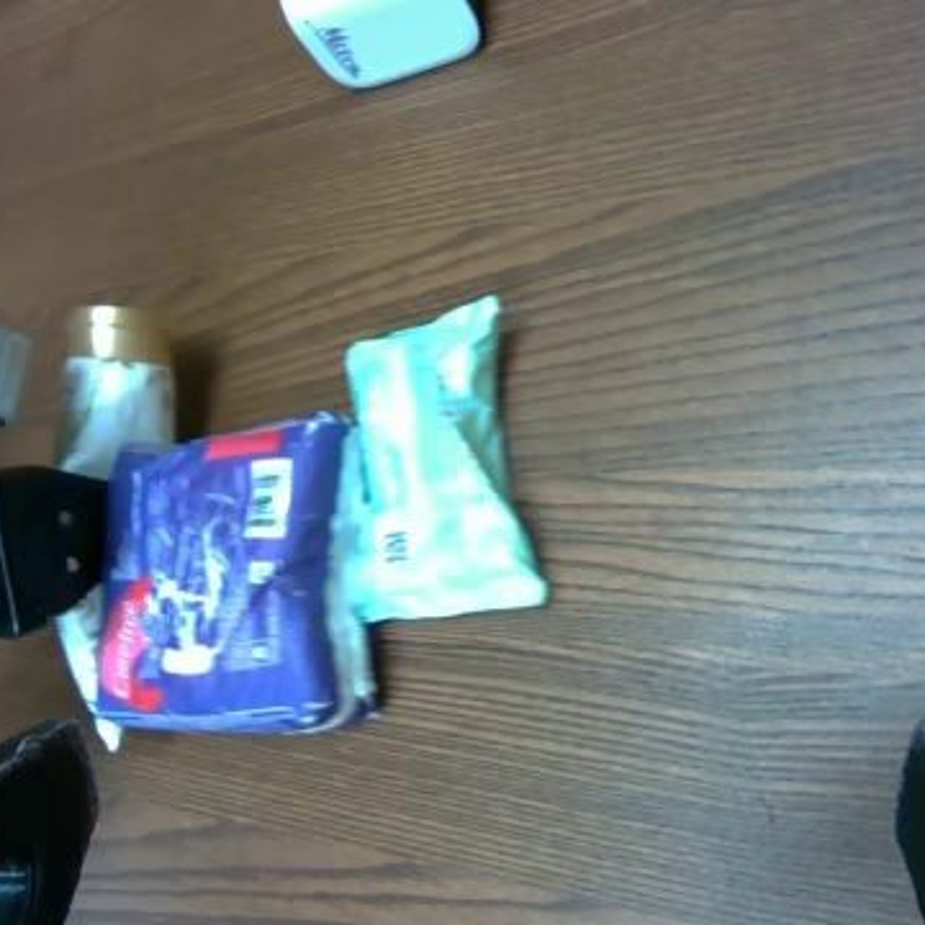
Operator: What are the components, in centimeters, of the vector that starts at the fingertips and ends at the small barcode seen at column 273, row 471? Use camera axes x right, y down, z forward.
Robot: (-8.9, -3.0, 24.7)
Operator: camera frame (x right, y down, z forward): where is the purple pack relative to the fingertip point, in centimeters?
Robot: (-10.8, 4.8, 24.2)
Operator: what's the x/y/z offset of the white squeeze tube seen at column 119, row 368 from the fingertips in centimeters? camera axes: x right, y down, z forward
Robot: (-17.6, -7.7, 29.9)
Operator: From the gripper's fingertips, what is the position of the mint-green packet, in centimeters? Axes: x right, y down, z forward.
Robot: (-1.9, 0.8, 24.2)
